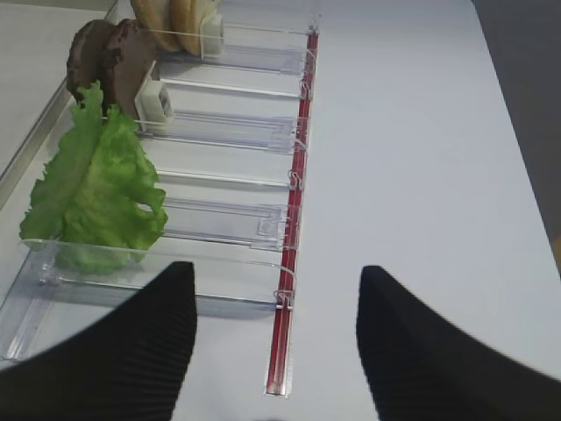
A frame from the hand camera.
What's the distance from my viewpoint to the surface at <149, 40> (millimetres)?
366
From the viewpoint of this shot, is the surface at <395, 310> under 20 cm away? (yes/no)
Yes.
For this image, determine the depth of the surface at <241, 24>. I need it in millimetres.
499
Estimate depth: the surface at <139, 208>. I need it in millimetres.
276
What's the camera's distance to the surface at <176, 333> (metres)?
0.102
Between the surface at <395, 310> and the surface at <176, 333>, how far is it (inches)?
2.0
